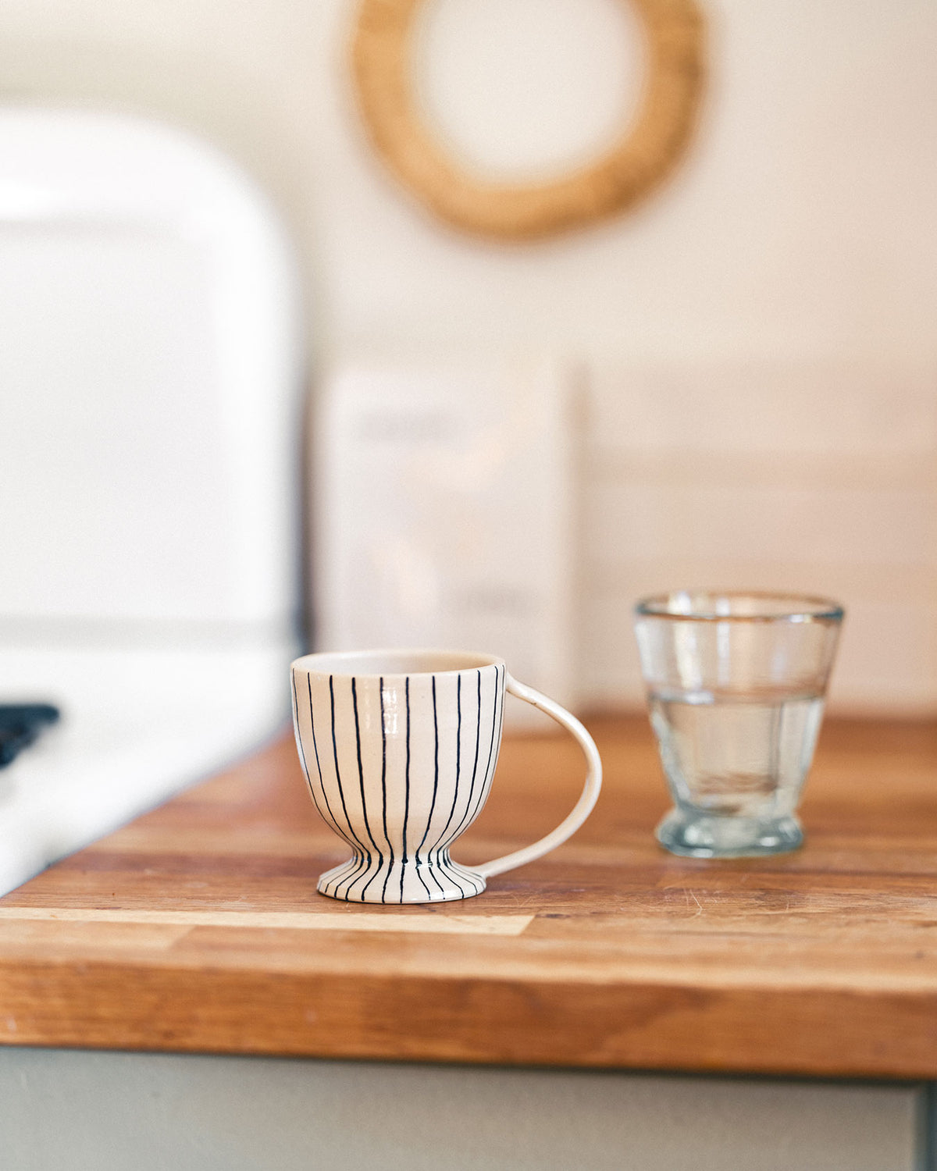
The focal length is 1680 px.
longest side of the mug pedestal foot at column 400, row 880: 6 centimeters
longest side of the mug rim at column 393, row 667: 9 centimeters
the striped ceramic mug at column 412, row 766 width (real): 10 centimeters
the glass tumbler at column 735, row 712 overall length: 12 centimeters
